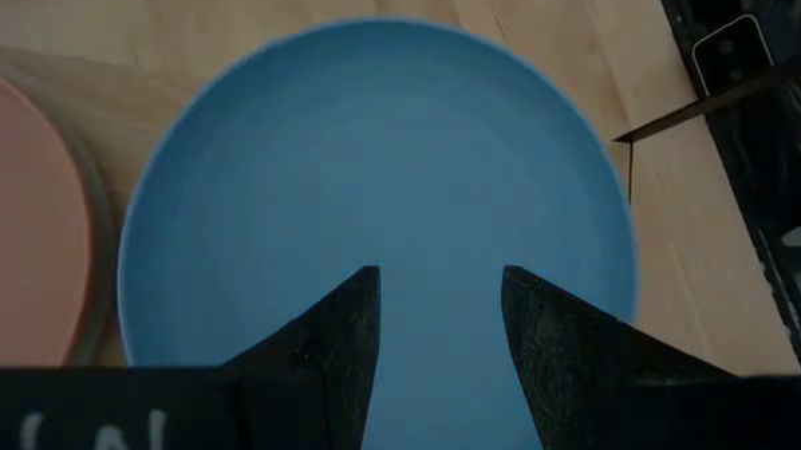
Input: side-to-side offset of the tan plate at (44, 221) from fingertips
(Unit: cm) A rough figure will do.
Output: 17 centimetres to the left
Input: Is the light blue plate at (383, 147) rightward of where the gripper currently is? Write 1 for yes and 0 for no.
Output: 0
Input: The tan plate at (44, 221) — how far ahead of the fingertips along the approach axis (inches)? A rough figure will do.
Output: 3 inches
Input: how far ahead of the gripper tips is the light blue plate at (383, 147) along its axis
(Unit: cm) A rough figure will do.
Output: 11 centimetres
